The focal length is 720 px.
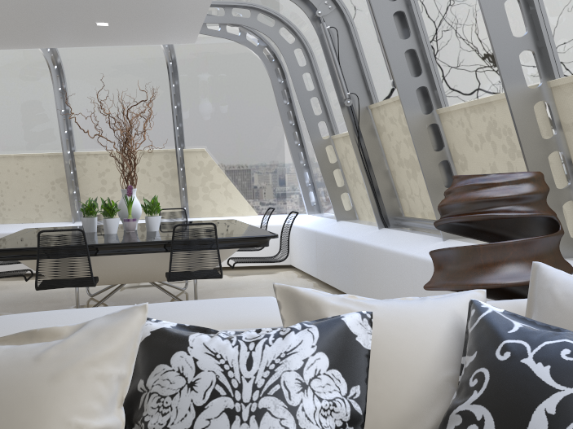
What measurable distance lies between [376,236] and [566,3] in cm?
340

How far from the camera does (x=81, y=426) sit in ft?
4.72

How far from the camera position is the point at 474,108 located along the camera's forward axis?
486 cm

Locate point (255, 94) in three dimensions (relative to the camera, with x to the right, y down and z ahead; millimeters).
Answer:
(-428, -1676, 10040)

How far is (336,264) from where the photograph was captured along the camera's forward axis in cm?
770

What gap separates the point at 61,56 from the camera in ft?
32.3

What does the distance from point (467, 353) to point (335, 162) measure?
6.94 meters

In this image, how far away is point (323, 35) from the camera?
675 cm

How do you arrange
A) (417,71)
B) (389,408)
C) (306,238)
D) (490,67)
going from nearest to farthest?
(389,408), (490,67), (417,71), (306,238)

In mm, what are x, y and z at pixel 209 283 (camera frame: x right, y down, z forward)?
(-940, 843, 8888)

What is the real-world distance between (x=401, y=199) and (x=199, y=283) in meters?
3.12

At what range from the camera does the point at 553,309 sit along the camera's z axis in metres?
1.84

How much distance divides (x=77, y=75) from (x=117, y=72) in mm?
561

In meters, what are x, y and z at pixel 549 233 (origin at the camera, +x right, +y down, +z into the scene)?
(1.23, 0.09, 3.31)

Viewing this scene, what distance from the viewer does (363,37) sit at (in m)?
6.60

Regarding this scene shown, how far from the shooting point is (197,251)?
5.85 metres

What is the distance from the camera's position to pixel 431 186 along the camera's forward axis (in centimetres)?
550

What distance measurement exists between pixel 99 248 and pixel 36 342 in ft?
14.9

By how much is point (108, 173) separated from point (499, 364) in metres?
9.41

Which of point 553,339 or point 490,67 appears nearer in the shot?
point 553,339

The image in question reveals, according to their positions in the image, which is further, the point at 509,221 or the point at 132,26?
the point at 132,26

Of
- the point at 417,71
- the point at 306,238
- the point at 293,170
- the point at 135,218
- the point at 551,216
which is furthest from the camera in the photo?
the point at 293,170

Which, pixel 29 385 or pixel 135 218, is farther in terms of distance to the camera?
pixel 135 218
